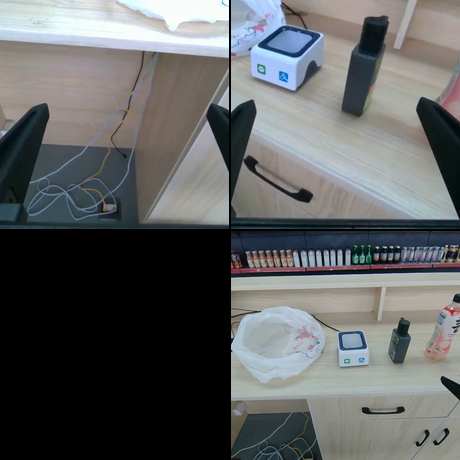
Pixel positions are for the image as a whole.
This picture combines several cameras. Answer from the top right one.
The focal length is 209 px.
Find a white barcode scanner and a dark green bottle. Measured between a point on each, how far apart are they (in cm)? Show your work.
White barcode scanner: at (288, 57), depth ~ 33.8 cm
Dark green bottle: at (364, 68), depth ~ 27.3 cm
Difference in the image plane ~ 11.6 cm
Depth difference = 33.8 - 27.3 = 6.5 cm
Total distance = sqrt(difference in the image plane**2 + depth difference**2) = sqrt(11.6**2 + 6.5**2) = 13.3 cm
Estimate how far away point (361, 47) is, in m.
0.274
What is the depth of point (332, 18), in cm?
65.7
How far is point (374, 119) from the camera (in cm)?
33.0
